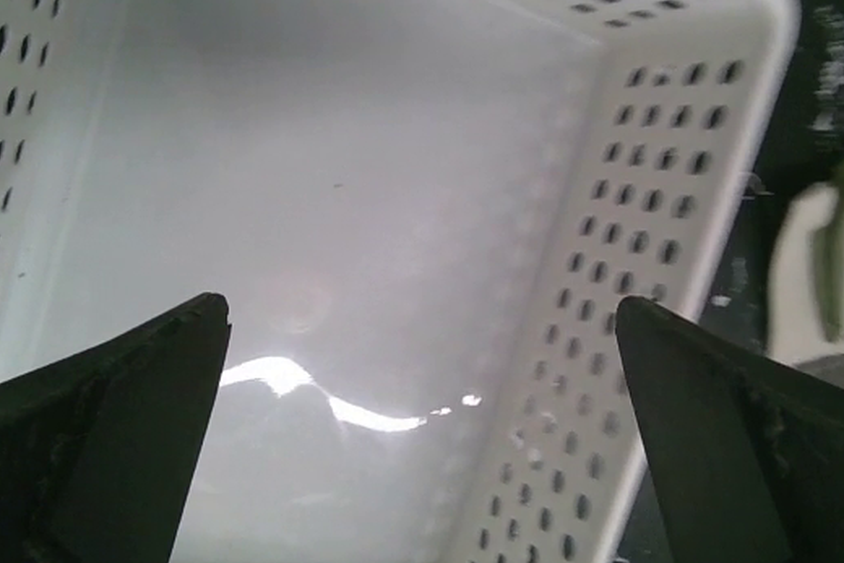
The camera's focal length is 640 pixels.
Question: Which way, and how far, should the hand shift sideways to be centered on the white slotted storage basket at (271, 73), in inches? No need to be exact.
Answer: Left 2 inches

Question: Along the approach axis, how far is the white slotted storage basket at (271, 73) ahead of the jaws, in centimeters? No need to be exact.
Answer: 10 centimeters

